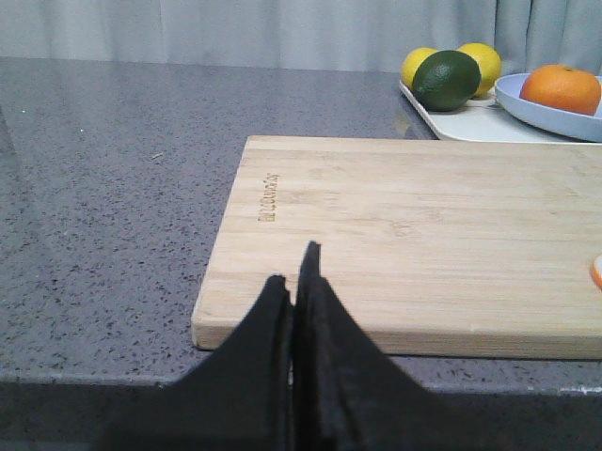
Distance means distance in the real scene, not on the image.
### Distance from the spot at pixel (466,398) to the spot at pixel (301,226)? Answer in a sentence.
The distance separating the spot at pixel (301,226) and the spot at pixel (466,398) is roughly 122 millimeters.

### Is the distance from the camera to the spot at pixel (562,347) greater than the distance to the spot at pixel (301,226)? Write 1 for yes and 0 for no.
0

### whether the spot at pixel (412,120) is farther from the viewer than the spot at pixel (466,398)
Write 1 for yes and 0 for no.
1

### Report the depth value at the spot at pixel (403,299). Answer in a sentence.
The distance from the camera to the spot at pixel (403,299) comes out to 213 millimeters.

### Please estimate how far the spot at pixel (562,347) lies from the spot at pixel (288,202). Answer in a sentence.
The distance of the spot at pixel (562,347) from the spot at pixel (288,202) is about 165 millimeters.

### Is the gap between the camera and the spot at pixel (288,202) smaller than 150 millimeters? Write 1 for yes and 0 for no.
0

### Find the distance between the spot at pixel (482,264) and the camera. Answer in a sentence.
The distance between the lens and the spot at pixel (482,264) is 240 millimeters.

